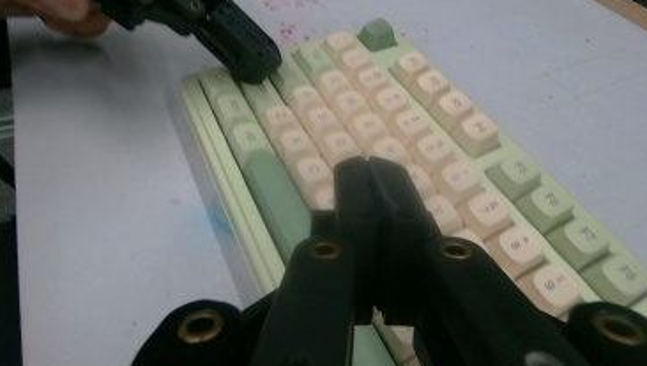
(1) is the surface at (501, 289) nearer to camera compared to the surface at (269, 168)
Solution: yes
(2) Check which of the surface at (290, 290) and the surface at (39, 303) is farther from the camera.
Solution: the surface at (39, 303)
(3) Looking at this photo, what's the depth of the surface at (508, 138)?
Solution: roughly 7.5 inches
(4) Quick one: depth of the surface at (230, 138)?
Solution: roughly 7.3 inches
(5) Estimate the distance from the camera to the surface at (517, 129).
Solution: roughly 9.6 inches
